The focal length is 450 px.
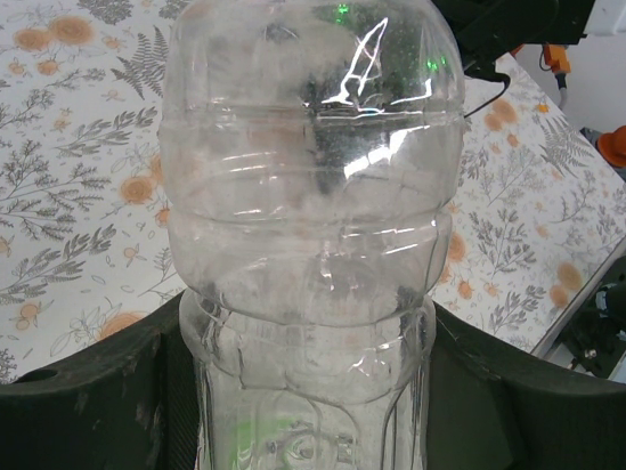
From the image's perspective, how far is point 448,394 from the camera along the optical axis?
93 millimetres

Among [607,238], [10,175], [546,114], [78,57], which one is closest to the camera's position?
[10,175]

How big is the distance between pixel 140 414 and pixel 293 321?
0.03 metres

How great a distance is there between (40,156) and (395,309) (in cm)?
41.5

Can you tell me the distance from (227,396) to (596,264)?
25.87 inches

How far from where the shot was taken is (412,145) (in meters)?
0.09

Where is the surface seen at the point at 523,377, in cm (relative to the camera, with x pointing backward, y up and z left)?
(-7.2, -2.3, -3.4)

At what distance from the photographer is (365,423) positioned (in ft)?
0.32

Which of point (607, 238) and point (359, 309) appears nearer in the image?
point (359, 309)

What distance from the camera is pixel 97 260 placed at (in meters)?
0.38

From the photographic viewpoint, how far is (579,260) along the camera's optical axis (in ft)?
1.98

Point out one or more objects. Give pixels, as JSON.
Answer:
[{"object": "clear bottle", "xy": [313, 189]}]

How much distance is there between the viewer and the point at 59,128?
0.42m

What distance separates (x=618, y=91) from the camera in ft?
2.41

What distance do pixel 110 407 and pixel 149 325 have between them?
32mm

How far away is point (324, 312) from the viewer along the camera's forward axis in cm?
9.0

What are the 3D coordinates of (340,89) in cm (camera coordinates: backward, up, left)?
(-8.6, 2.8, -0.5)

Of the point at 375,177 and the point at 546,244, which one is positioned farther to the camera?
the point at 546,244
